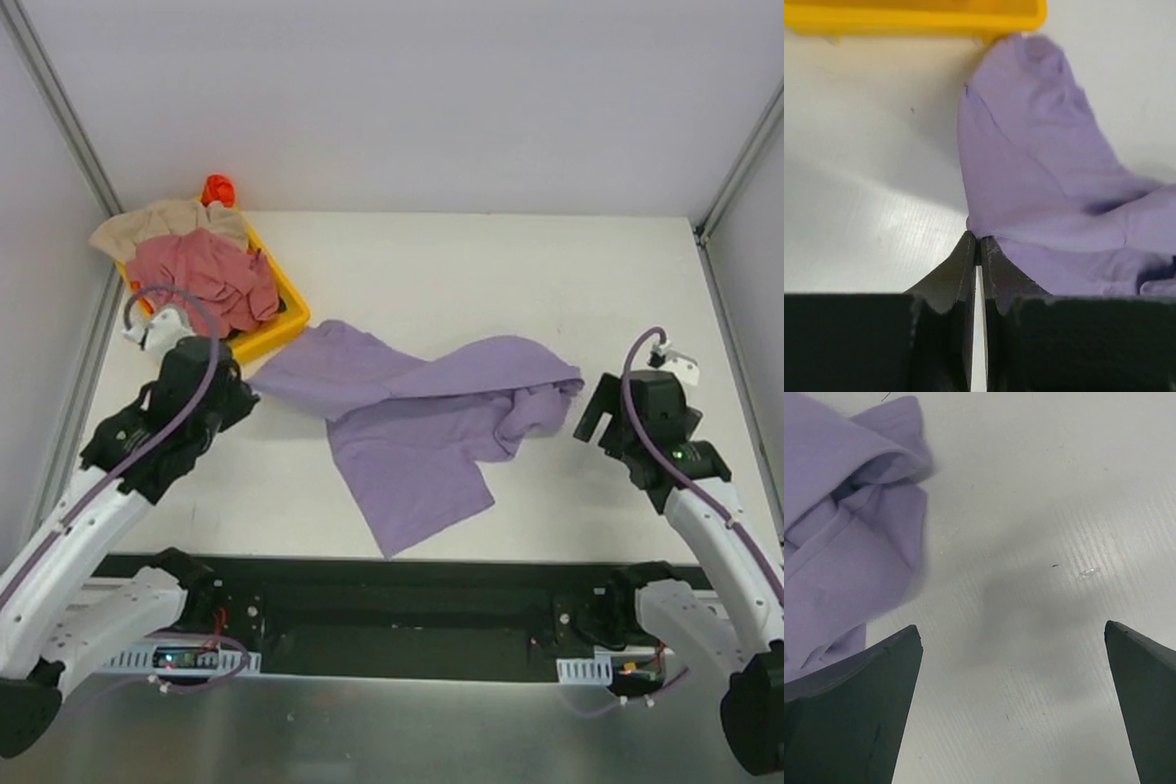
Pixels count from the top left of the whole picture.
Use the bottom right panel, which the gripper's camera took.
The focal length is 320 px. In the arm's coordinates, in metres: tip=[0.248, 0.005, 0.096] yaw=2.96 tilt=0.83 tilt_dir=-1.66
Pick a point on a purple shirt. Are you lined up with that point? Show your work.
Purple shirt: pixel (827, 531)
Spot straight below the gripper: (1025, 609)
Gap right in the picture ≈ -0.112 m
Gap up in the picture ≈ 0.052 m
Picture right, in the arm's axes = (cos(yaw), sin(yaw)) = (cos(2.96), sin(2.96)) = (-0.984, 0.181)
Picture up, in the arm's axes = (-sin(yaw), cos(yaw)) = (-0.181, -0.984)
Move = gap right × picture right + gap up × picture up = -0.112 × (-0.984, 0.181) + 0.052 × (-0.181, -0.984) = (0.101, -0.071) m
Goal = tip + move = (0.248, 0.005) + (0.101, -0.071) = (0.349, -0.066) m
Length of the move = √(0.101² + (-0.071)²) = 0.123 m
Lined up (within 0.02 m)? 0.123 ≥ 0.02, so no
